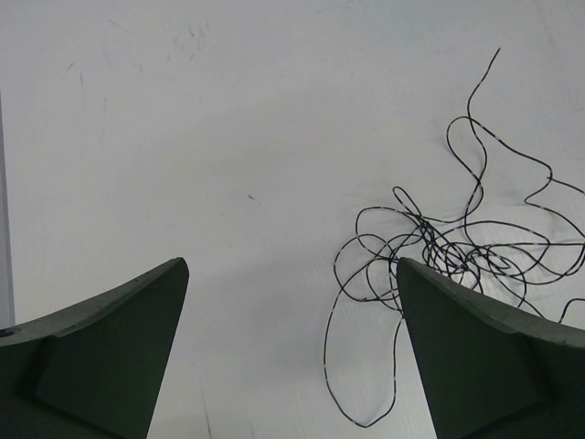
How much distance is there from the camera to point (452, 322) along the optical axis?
0.316 ft

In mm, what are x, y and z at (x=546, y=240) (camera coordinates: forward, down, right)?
(288, 8, 222)

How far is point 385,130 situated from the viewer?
335mm

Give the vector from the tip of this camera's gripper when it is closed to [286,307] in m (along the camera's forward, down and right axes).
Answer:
(0.186, 0.055, 0.006)

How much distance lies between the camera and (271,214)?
351 mm

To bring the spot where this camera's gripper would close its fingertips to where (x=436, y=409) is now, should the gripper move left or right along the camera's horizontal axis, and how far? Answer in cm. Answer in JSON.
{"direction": "right", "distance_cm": 5.0}

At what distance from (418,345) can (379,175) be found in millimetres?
230

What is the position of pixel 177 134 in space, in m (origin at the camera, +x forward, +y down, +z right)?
(0.393, -0.105, -0.113)

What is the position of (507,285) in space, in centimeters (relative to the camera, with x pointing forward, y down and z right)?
(29.1, 4.6, 19.0)

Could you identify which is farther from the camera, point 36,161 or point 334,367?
point 36,161

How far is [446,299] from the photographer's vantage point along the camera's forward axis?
100 millimetres

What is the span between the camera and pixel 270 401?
0.330 metres

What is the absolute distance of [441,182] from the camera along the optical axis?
0.316 meters

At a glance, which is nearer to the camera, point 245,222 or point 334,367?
point 334,367

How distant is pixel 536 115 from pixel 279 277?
10.73 inches

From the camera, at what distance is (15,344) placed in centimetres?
6.6

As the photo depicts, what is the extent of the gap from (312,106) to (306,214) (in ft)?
0.362

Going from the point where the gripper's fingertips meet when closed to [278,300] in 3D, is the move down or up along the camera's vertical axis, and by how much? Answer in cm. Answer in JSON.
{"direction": "down", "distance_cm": 4.9}

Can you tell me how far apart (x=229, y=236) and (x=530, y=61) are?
323 mm

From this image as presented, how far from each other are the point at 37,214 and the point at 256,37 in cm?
32.9

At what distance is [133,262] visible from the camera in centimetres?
38.3

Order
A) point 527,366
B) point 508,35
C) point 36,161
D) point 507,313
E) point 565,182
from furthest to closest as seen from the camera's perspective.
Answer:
point 36,161, point 508,35, point 565,182, point 507,313, point 527,366

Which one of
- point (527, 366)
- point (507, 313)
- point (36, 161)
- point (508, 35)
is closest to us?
point (527, 366)

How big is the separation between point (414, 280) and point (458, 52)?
29.8 cm

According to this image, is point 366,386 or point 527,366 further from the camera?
point 366,386

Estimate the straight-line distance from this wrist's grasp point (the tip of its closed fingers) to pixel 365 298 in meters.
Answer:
0.191

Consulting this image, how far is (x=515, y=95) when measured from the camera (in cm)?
31.0
